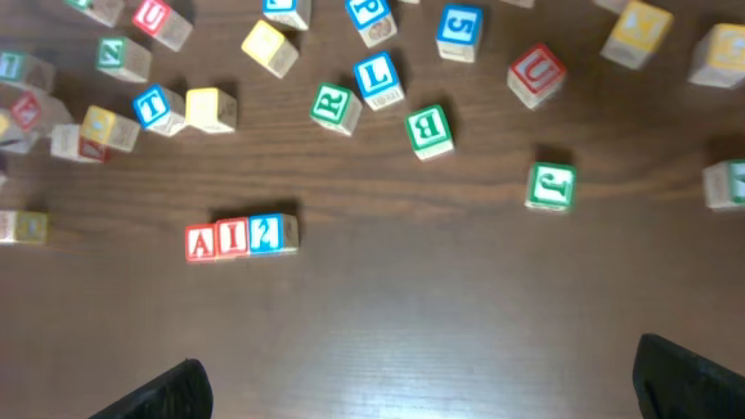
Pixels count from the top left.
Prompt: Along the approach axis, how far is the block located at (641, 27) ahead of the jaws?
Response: The block located at (641, 27) is 25.8cm ahead.

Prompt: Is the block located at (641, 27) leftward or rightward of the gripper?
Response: Right, no doubt.

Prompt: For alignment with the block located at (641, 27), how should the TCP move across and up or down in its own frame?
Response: Move 16.5cm to the right and 8.0cm up.

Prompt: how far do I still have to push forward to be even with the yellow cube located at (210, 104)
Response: Roughly 29.4cm.

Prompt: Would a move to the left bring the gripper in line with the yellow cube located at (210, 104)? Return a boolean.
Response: true

